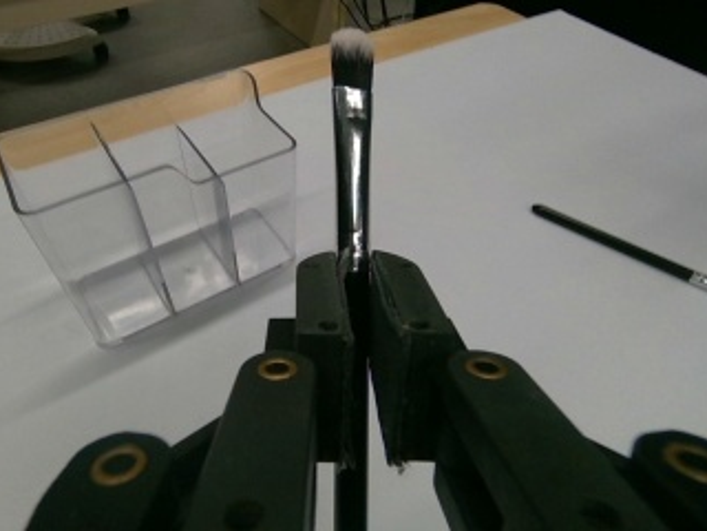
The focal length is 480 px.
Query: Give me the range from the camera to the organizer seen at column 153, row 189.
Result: 20.9 cm.
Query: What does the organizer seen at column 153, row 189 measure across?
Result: 12.7 cm.
